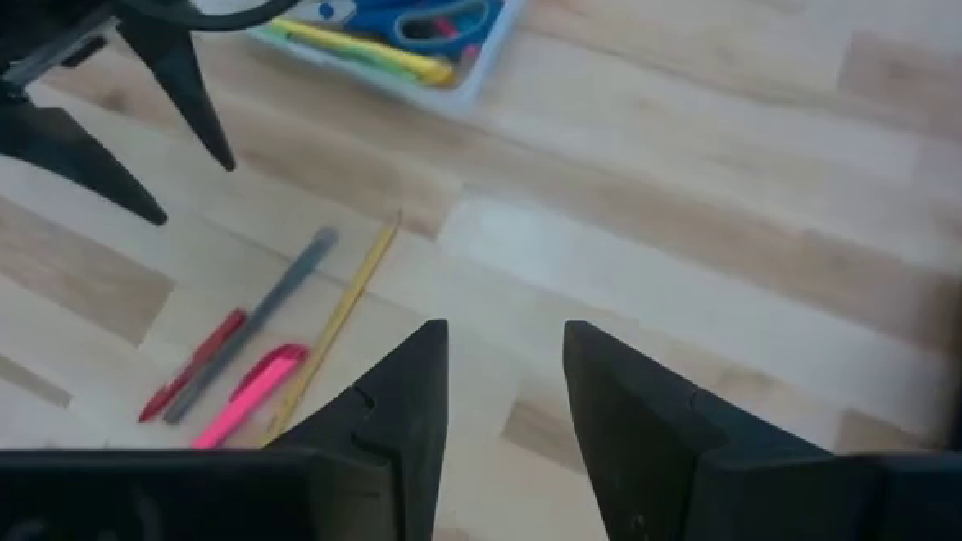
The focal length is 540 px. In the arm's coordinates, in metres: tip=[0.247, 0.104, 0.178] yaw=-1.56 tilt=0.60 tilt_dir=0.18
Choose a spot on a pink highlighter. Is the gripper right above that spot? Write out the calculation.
Pink highlighter: at (282, 361)
Going straight down, the gripper lands at: (516, 362)
Offset right in the picture ≈ -0.136 m
Offset up in the picture ≈ 0.000 m
Picture right, in the arm's axes = (cos(yaw), sin(yaw)) = (cos(-1.56), sin(-1.56)) = (0.011, -1.000)
Picture up, in the arm's axes = (-sin(yaw), cos(yaw)) = (1.000, 0.011)
Move = offset right * picture right + offset up * picture up = -0.136 * (0.011, -1.000) + 0.000 * (1.000, 0.011) = (-0.001, 0.136) m
New position = tip + move = (0.247, 0.104) + (-0.001, 0.136) = (0.246, 0.240) m
Distance to move = sqrt((-0.001)^2 + 0.136^2) = 0.136 m
Lined up (within 0.02 m)? 0.136 >= 0.02, so no
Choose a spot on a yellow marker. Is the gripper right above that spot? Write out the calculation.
Yellow marker: at (435, 72)
Going straight down, the gripper lands at: (516, 362)
Offset right in the picture ≈ -0.047 m
Offset up in the picture ≈ 0.179 m
Picture right, in the arm's axes = (cos(yaw), sin(yaw)) = (cos(-1.56), sin(-1.56)) = (0.011, -1.000)
Picture up, in the arm's axes = (-sin(yaw), cos(yaw)) = (1.000, 0.011)
Move = offset right * picture right + offset up * picture up = -0.047 * (0.011, -1.000) + 0.179 * (1.000, 0.011) = (0.178, 0.049) m
New position = tip + move = (0.247, 0.104) + (0.178, 0.049) = (0.425, 0.153) m
Distance to move = sqrt(0.178^2 + 0.049^2) = 0.185 m
Lined up (within 0.02 m)? 0.185 >= 0.02, so no
